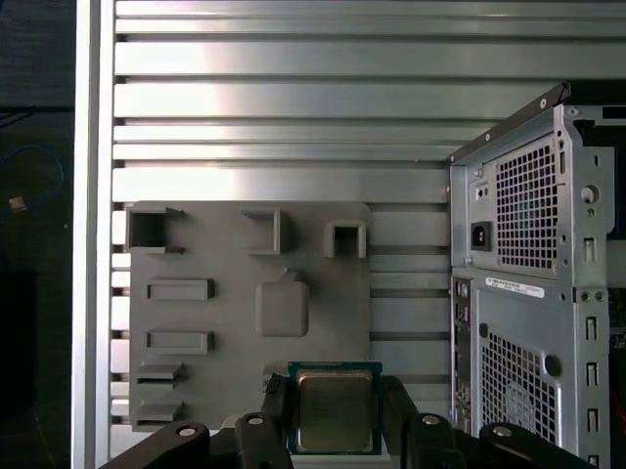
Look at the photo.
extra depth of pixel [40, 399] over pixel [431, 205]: 835 mm
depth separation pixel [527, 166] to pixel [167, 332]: 93 mm
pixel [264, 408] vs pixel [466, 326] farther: pixel [466, 326]
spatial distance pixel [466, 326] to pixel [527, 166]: 135 mm
